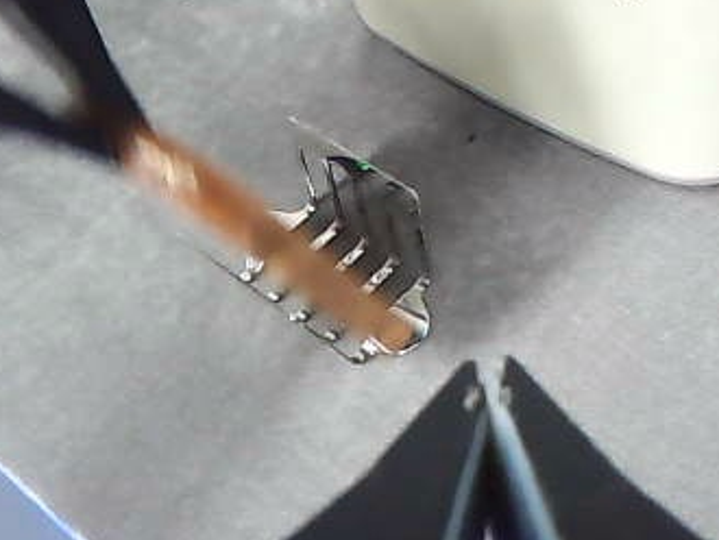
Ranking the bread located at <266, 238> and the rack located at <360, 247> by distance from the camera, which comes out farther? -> It would be the rack.
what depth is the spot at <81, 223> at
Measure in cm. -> About 53.7 cm from the camera.
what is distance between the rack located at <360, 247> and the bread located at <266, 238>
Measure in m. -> Approximately 0.139 m.
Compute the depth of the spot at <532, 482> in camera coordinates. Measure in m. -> About 0.095 m from the camera.
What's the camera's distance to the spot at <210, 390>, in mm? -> 472 mm or so.
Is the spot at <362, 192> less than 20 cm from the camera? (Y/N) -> N
